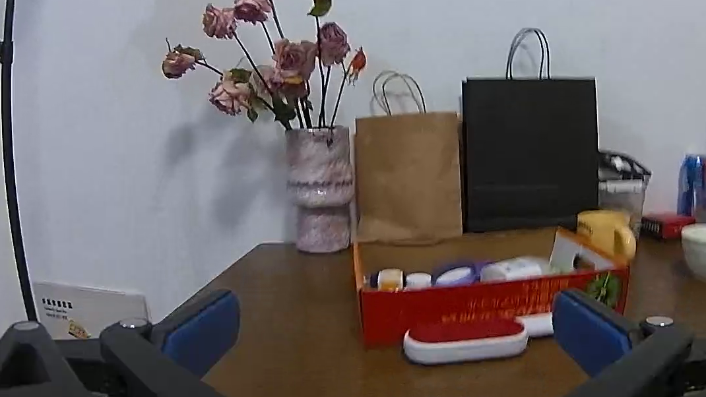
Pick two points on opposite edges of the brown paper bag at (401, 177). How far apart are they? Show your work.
Real size: about 20.8 cm
Edge pixels: (355, 178), (460, 176)
Size in pixels = sqrt((460 - 355)^2 + (178 - 176)^2) = 105 px
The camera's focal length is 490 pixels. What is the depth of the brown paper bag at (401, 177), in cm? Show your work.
Depth = focal length * real size / size in pixels = 490 * 20.8 / 105 = 97.1 cm
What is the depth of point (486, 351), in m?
0.471
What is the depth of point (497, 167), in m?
0.894
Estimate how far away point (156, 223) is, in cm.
107.0
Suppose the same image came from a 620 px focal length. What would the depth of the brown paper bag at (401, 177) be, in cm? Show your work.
Depth = focal length * real size / size in pixels = 620 * 20.8 / 105 = 122.8 cm
